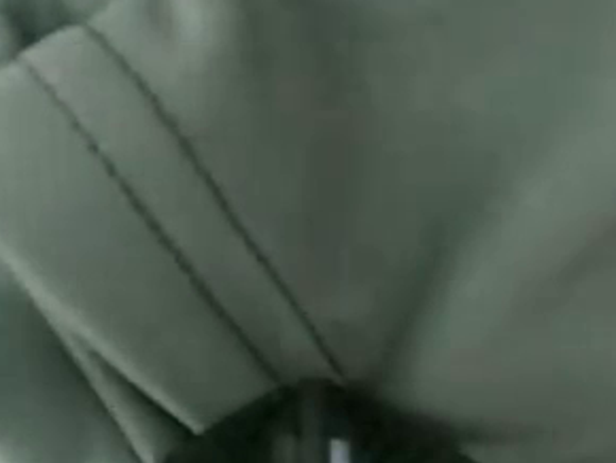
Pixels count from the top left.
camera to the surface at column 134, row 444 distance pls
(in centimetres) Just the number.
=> 12.3
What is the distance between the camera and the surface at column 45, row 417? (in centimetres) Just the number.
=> 12.2
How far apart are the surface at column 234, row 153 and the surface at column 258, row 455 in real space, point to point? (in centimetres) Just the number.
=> 3.5
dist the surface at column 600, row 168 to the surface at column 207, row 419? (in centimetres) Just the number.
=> 5.7
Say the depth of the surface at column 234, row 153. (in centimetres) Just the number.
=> 11.1
